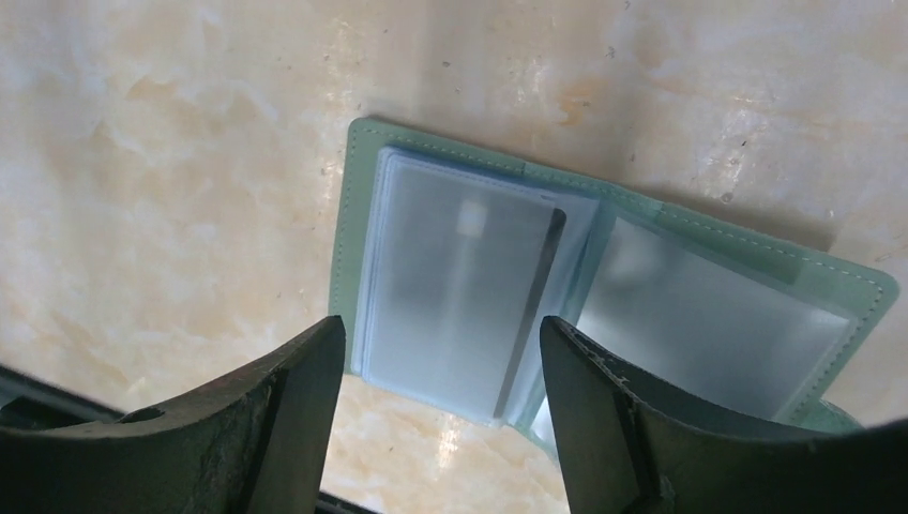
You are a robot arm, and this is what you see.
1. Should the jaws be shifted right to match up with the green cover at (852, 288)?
yes
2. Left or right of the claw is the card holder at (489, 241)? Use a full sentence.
Horizontally, the card holder at (489, 241) is offset from the gripper to the right.
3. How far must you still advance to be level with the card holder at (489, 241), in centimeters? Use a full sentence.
The fingertips would come level with the card holder at (489, 241) after a forward move of 1.8 cm.
